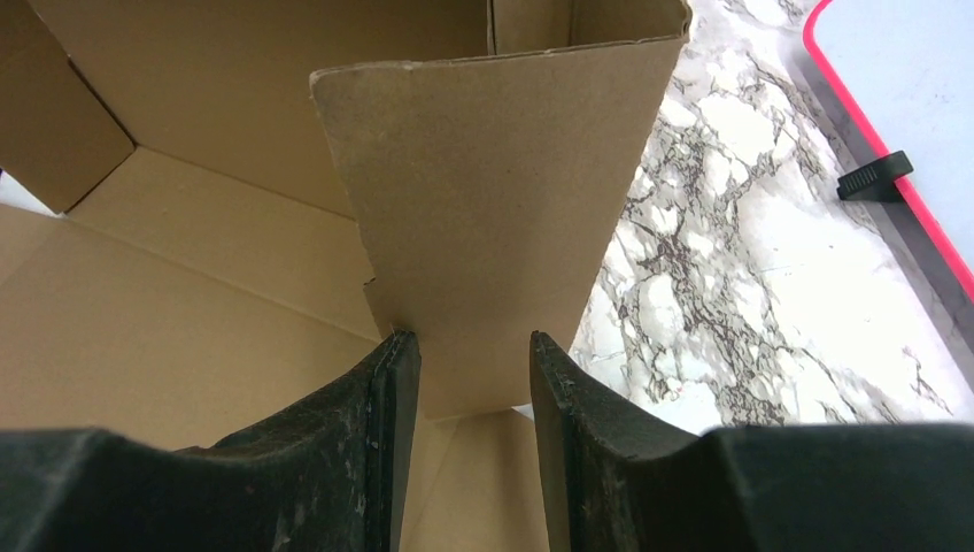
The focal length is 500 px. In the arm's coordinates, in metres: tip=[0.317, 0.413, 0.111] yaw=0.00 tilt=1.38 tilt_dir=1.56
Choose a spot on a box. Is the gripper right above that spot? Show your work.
Box: pixel (187, 311)
Going straight down, the gripper lands at: (472, 356)
Gap right in the picture ≈ -0.147 m
Gap up in the picture ≈ 0.055 m
Picture right, in the arm's axes = (cos(yaw), sin(yaw)) = (cos(0.00), sin(0.00)) = (1.000, 0.000)
Picture up, in the arm's axes = (-sin(yaw), cos(yaw)) = (0.000, 1.000)
Move = gap right · picture right + gap up · picture up = -0.147 · (1.000, 0.000) + 0.055 · (0.000, 1.000) = (-0.147, 0.055) m
Target = tip + move = (0.317, 0.413) + (-0.147, 0.055) = (0.170, 0.468) m
Distance to move = √((-0.147)² + 0.055²) = 0.157 m
Lined up (within 0.02 m)? 0.157 ≥ 0.02, so no
